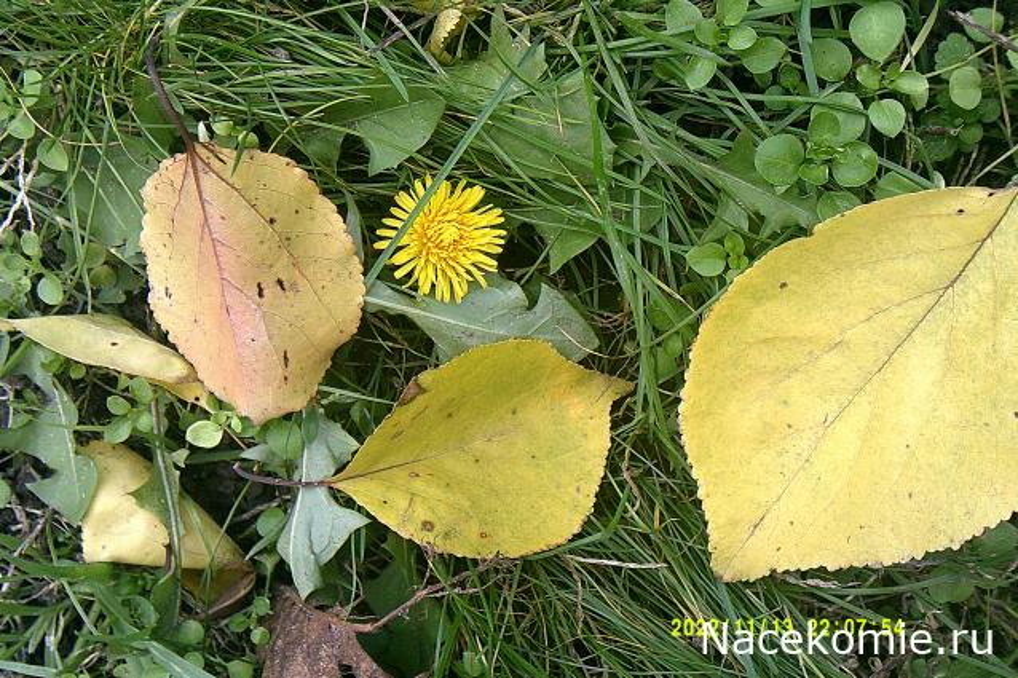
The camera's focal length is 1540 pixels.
the large yellow leaf @ 489,452, width
[centimetres] Roughly is fine. Format: JSON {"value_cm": 6}
How far back from the lens is the large yellow leaf @ 489,452 in centimetres? Roughly is fine. Format: JSON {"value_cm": 41}
I'd like to know the width of the yellow dandelion flower. [centimetres] Roughly is fine. Format: JSON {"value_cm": 3}
Estimate depth: the yellow dandelion flower. [centimetres] Roughly is fine. Format: JSON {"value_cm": 41}
